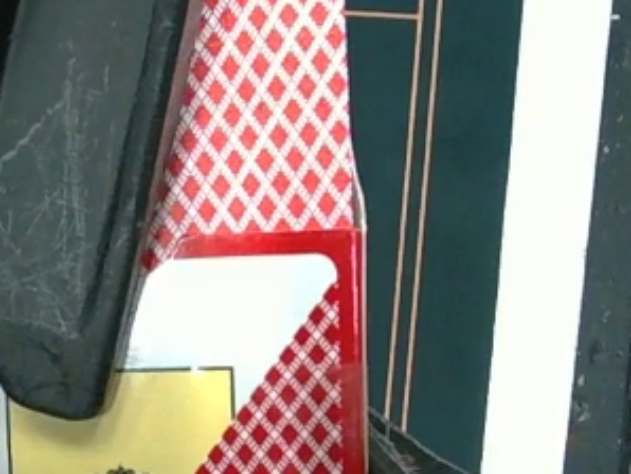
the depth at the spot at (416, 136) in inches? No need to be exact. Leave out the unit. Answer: 14
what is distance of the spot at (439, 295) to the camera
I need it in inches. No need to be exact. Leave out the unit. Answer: 14
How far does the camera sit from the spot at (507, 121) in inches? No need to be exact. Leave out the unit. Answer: 14
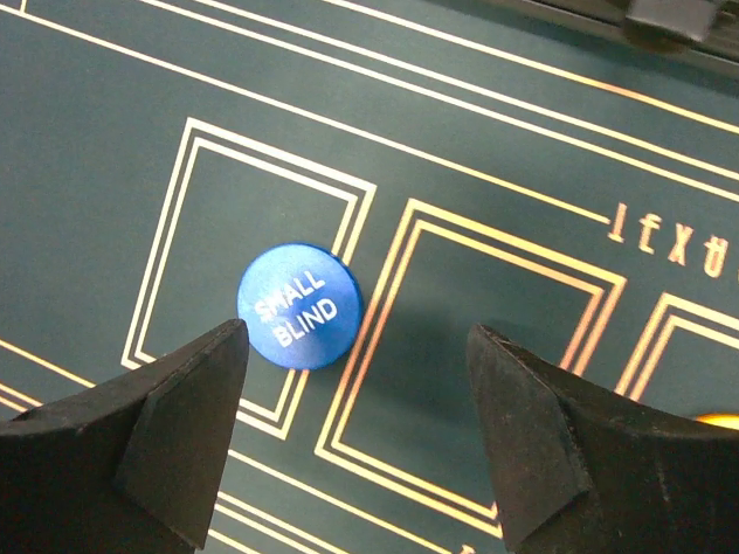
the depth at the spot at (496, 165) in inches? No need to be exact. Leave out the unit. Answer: 6
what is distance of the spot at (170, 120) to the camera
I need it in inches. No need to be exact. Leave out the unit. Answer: 7
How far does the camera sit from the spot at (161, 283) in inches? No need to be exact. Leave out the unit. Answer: 7
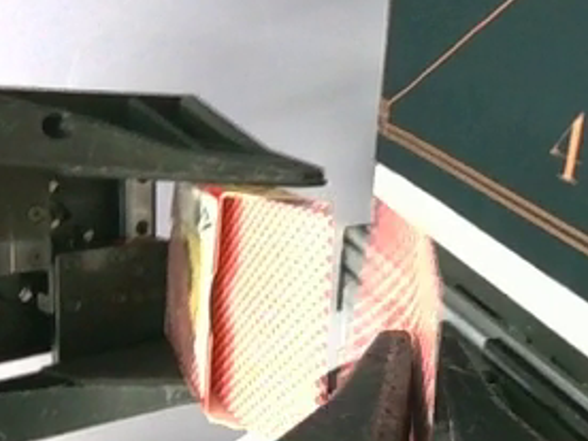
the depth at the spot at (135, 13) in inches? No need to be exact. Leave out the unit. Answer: 28
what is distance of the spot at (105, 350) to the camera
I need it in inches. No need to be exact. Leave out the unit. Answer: 12
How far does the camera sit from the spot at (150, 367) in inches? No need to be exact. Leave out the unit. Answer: 12
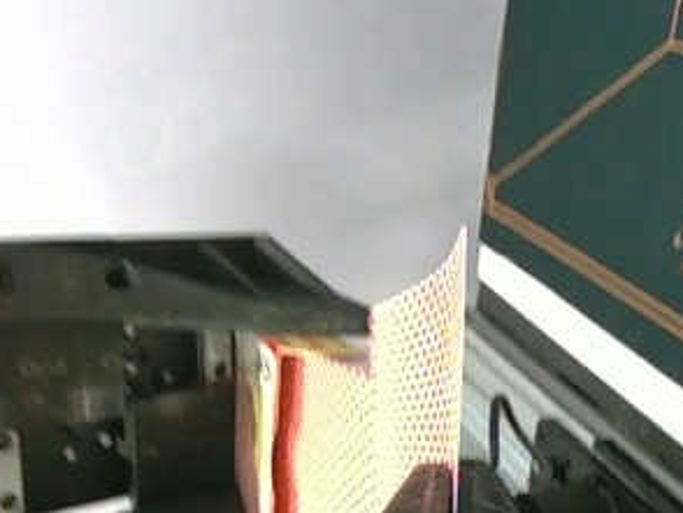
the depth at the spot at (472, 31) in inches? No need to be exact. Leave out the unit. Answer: 30
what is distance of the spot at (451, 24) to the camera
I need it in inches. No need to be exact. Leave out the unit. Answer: 30
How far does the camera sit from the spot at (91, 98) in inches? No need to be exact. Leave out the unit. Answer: 27
